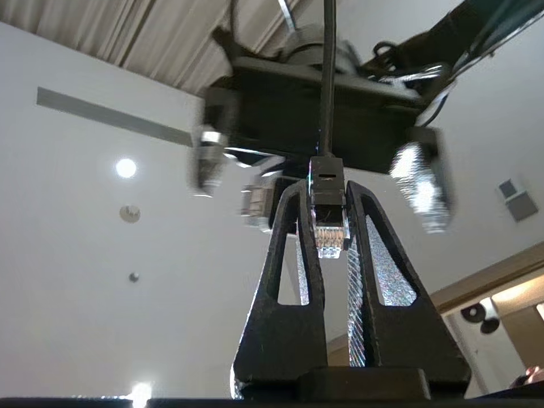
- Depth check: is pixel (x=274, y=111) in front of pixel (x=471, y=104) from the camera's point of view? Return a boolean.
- true
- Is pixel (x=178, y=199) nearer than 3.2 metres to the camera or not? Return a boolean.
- true
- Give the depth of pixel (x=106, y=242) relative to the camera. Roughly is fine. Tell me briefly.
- 1.8 metres or so.
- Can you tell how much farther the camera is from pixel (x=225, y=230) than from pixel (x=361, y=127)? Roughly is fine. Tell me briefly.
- by 1.9 metres
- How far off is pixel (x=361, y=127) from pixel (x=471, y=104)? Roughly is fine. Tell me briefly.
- Straight line: 1.6 metres.
